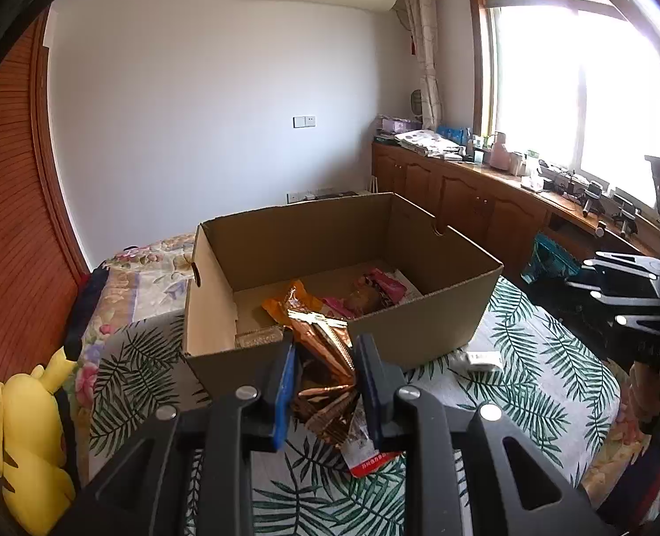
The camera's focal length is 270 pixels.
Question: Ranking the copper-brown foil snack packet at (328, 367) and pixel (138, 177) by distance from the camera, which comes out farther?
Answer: Pixel (138, 177) lies farther out.

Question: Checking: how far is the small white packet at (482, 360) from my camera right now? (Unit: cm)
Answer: Its depth is about 27.0 cm.

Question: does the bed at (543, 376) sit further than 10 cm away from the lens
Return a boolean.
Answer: true

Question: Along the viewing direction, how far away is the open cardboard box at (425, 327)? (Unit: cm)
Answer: Depth: 23.4 cm.

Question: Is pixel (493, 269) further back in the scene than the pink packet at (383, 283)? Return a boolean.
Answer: false

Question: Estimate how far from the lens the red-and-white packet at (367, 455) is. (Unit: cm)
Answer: Close to 19.6 cm.

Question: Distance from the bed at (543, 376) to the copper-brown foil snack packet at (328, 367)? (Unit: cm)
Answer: The distance is about 32.7 cm.

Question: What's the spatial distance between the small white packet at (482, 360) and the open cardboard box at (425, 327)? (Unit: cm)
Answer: Estimated: 11.3 cm.

